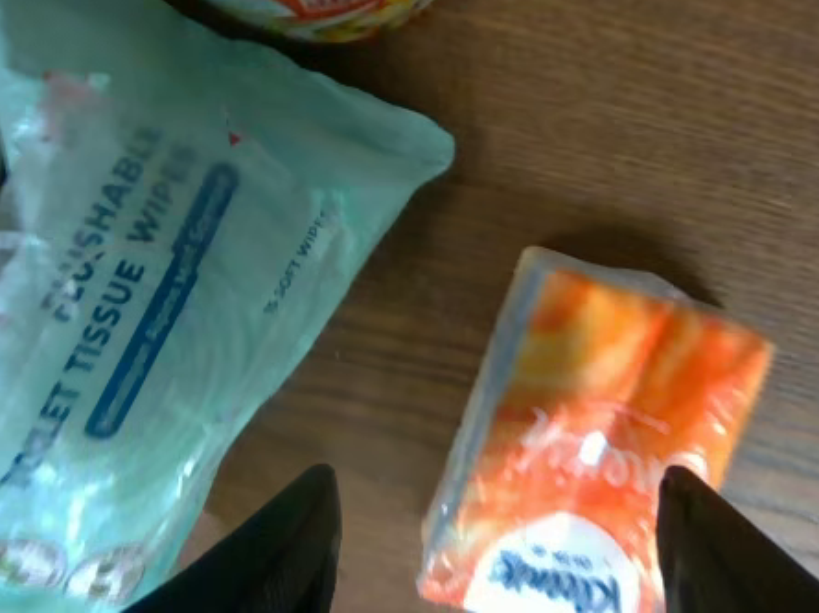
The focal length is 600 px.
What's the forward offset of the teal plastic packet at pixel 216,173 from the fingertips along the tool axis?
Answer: 0.024 m.
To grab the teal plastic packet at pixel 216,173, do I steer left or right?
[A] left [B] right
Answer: A
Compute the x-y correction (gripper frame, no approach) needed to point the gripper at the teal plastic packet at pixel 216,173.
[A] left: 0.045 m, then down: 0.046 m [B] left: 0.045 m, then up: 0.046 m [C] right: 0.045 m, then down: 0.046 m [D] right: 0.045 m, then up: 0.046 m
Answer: B
